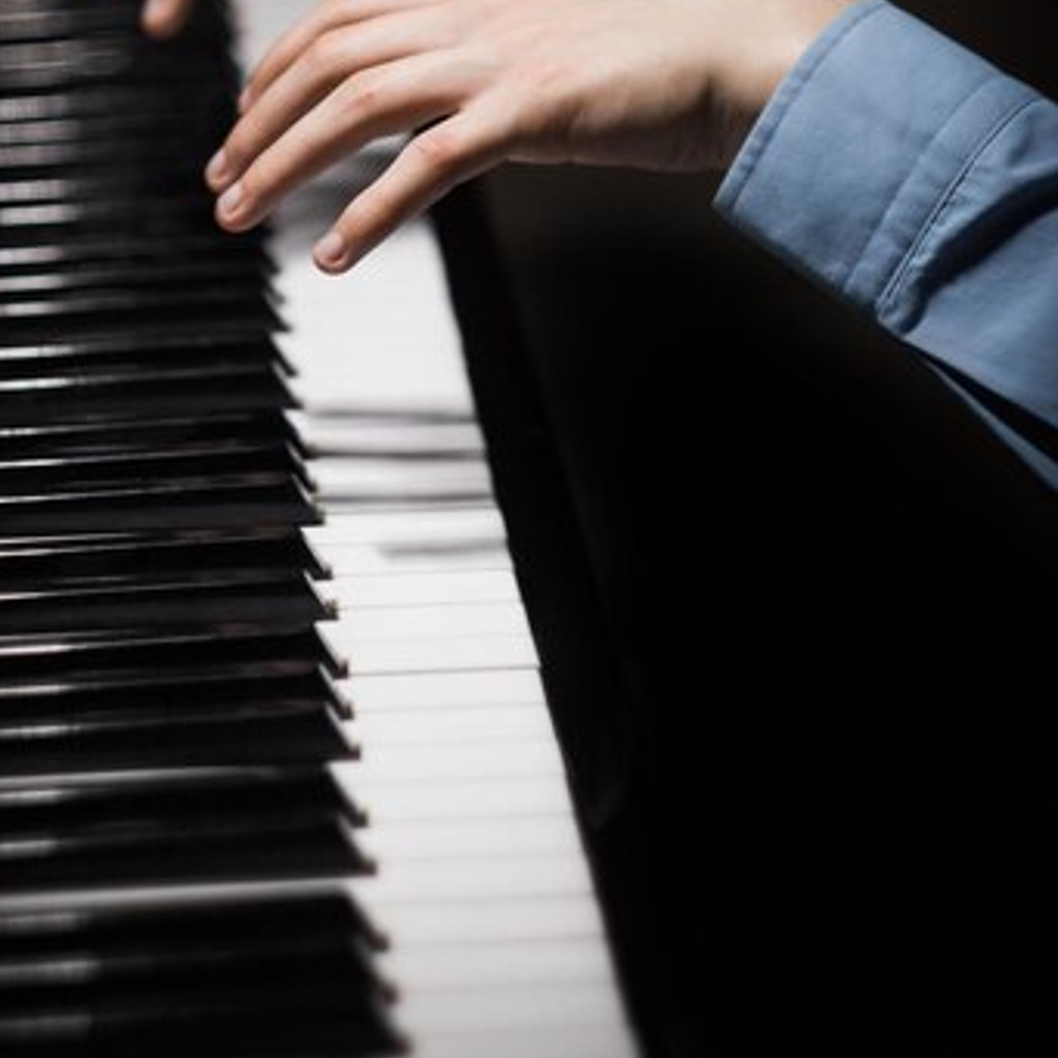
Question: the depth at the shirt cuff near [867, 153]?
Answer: 74.6 centimetres

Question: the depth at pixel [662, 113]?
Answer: 75.3 centimetres

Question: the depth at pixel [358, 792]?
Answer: 68.0 centimetres

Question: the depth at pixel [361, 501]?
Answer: 74.7 centimetres

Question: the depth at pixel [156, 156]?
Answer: 85.3 centimetres

